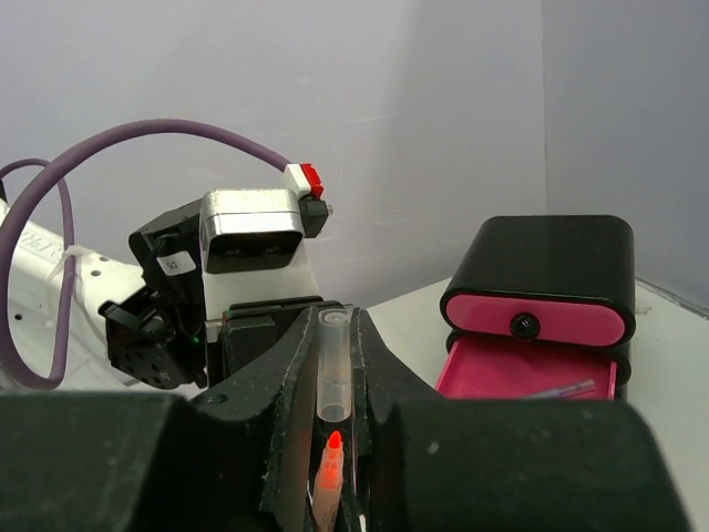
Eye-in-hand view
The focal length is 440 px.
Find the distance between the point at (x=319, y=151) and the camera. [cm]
73.3cm
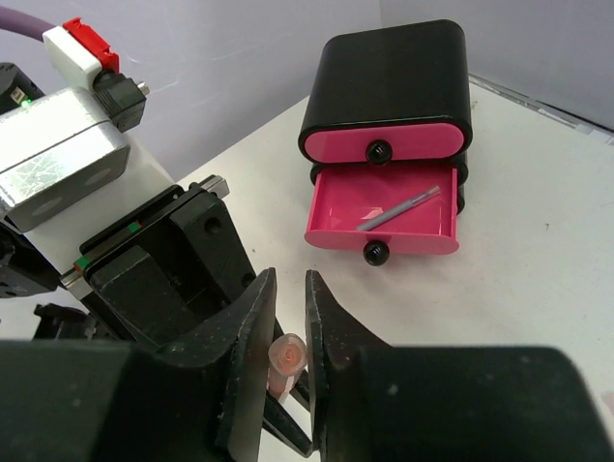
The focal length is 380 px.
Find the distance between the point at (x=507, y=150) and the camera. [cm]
57.5cm
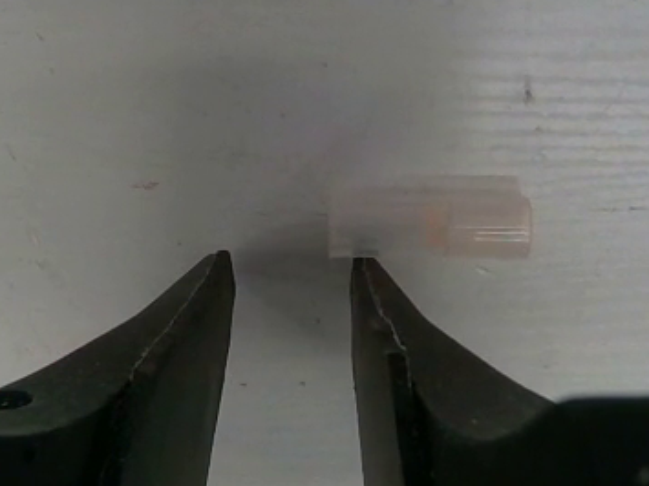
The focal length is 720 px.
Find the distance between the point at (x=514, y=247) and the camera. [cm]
14.7cm
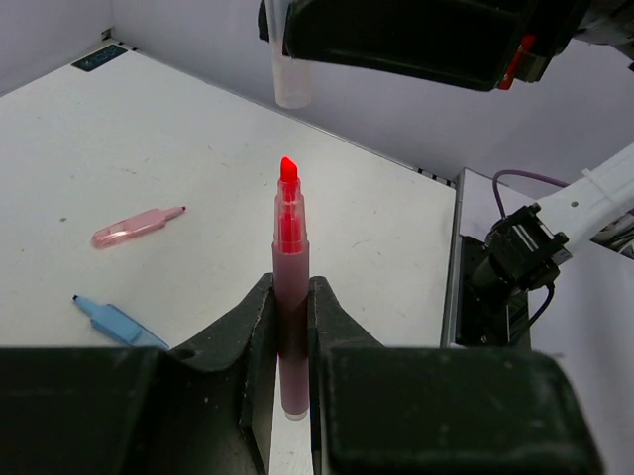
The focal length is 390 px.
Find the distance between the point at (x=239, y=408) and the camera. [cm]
6.7cm
